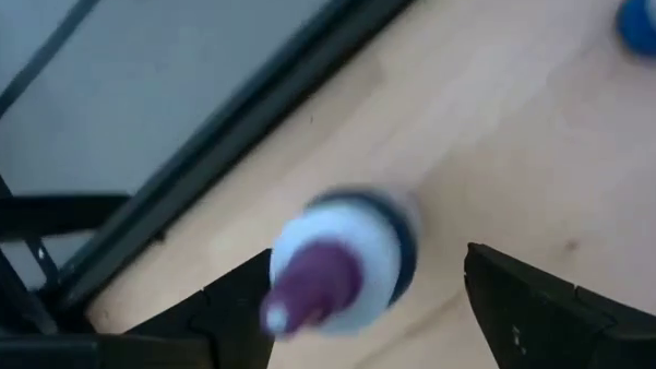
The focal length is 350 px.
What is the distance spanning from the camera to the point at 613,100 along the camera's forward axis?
0.448 feet

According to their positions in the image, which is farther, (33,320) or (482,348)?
(33,320)

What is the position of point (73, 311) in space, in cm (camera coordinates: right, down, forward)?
(-14.5, 7.3, 20.3)

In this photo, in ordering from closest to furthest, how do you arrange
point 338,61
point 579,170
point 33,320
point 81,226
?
point 579,170 < point 338,61 < point 33,320 < point 81,226

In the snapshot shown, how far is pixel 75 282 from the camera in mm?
194

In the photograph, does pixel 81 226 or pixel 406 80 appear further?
pixel 81 226

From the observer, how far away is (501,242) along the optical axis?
0.486ft

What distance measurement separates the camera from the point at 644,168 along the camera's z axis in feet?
0.438

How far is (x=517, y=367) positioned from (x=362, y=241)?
4.7 centimetres

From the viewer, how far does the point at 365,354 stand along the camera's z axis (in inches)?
6.47

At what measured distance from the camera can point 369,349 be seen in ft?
0.537

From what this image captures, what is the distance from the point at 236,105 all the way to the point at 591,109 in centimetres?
15.1

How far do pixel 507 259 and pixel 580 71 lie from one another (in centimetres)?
10.0

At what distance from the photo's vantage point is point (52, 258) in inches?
7.99

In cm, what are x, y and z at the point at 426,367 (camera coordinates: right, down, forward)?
(4.5, 8.3, 15.6)

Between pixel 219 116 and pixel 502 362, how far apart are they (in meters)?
0.147

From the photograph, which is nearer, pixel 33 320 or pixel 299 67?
pixel 299 67

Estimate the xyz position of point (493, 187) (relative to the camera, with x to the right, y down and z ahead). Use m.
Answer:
(0.071, 0.001, 0.149)

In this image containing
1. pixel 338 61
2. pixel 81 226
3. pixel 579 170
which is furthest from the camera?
pixel 81 226

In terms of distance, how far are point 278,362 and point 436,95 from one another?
15.0 cm

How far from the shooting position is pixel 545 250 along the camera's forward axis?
14.3 cm

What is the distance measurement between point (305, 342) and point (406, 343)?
5.0 cm

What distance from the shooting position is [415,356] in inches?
6.21
